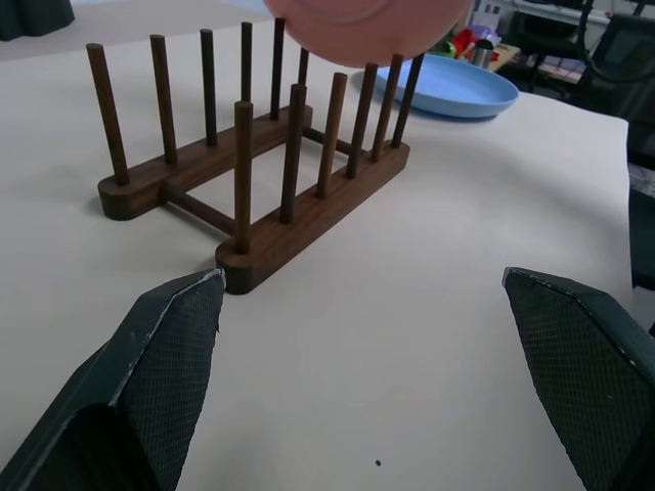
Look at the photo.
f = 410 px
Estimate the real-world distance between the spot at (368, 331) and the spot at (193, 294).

around 13.4 cm

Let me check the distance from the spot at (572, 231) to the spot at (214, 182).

around 27.6 cm

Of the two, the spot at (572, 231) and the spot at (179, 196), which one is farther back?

the spot at (572, 231)

